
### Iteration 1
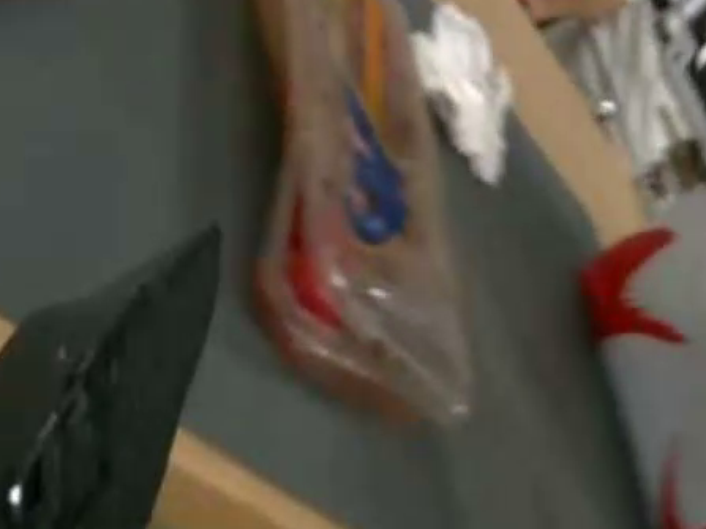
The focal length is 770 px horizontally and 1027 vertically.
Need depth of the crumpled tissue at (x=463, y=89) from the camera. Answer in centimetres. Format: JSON {"estimate_cm": 48.4}

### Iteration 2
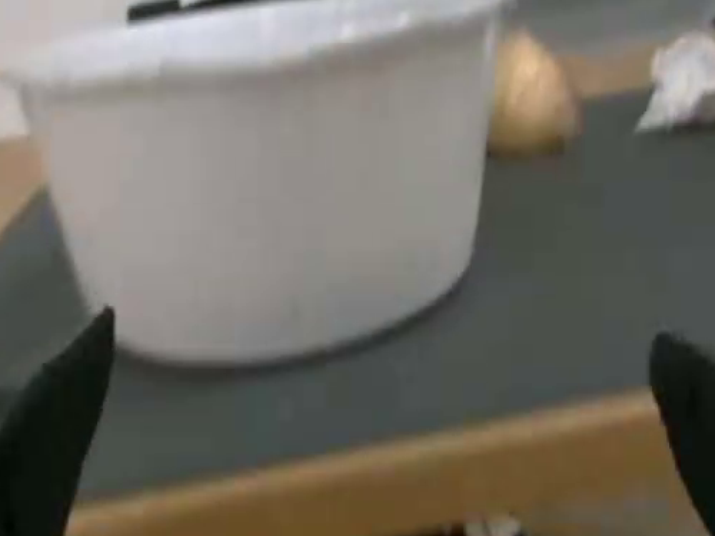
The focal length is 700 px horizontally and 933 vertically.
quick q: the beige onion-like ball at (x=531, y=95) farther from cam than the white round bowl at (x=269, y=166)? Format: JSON {"estimate": true}
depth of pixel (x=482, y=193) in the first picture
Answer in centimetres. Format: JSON {"estimate_cm": 50.6}
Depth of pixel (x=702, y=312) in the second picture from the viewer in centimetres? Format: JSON {"estimate_cm": 28.4}
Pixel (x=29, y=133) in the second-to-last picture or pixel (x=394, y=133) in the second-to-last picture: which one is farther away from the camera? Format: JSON {"estimate": "pixel (x=394, y=133) in the second-to-last picture"}
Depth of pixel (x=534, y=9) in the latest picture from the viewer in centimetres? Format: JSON {"estimate_cm": 315.0}
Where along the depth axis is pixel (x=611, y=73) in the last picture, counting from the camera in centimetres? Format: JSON {"estimate_cm": 68.8}
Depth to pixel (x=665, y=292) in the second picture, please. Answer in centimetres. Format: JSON {"estimate_cm": 30.2}
